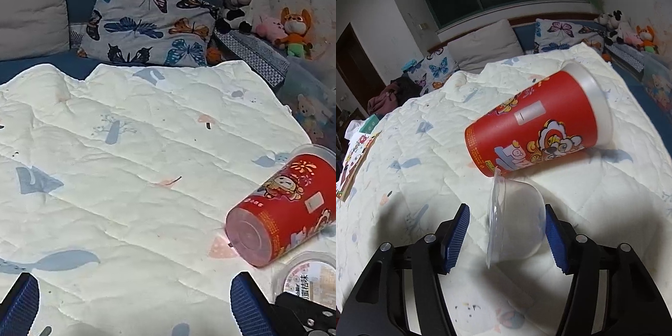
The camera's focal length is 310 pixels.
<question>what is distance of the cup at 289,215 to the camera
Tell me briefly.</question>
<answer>That's 24.1 cm.</answer>
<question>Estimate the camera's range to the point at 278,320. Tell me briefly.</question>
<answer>The depth is 8.5 cm.</answer>
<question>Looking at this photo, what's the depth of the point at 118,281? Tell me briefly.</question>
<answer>Looks like 22.5 cm.</answer>
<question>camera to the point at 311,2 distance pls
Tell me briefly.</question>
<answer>It's about 122.9 cm away.</answer>
